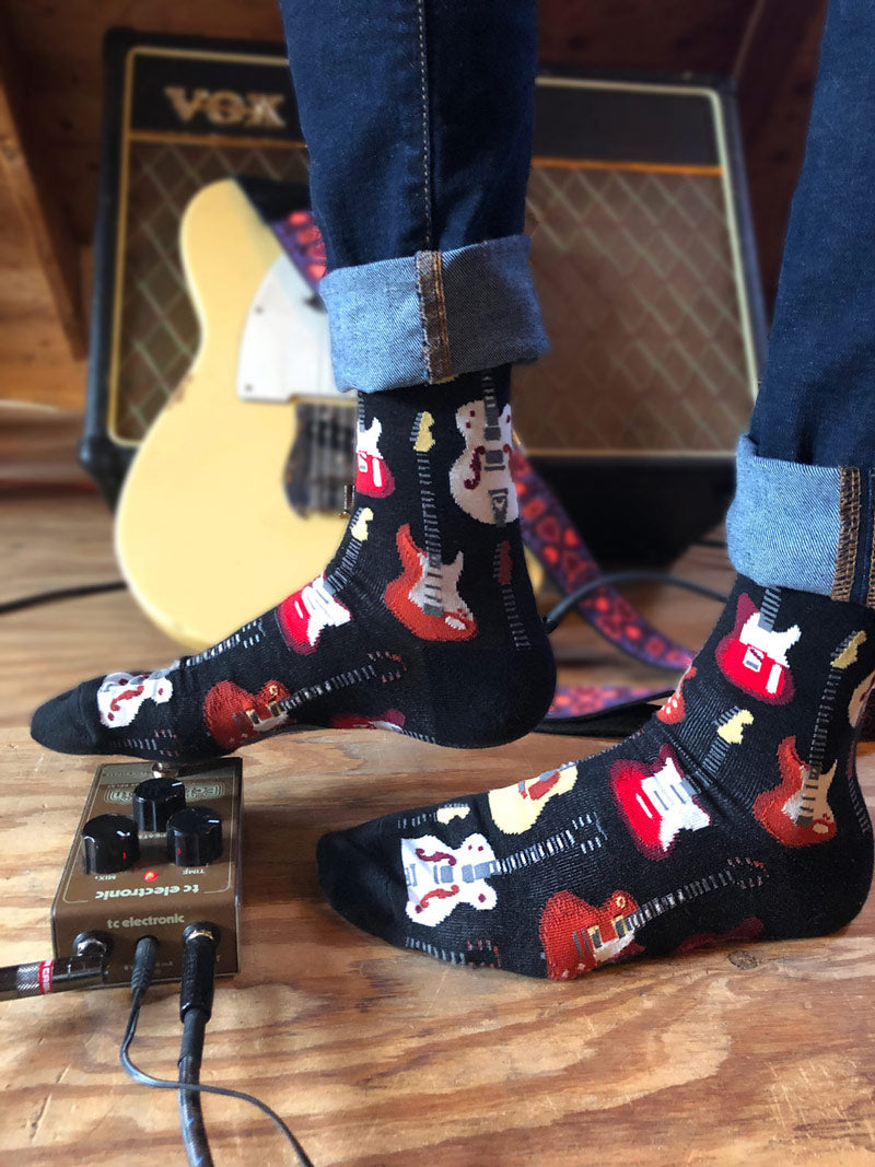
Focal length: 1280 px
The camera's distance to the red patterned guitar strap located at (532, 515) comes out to 1151 mm.
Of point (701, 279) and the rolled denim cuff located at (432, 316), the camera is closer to the rolled denim cuff located at (432, 316).
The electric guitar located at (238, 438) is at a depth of 1126 mm.
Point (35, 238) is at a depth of 1418 mm.
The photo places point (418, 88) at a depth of 620 mm.
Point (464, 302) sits 644 mm from the camera.
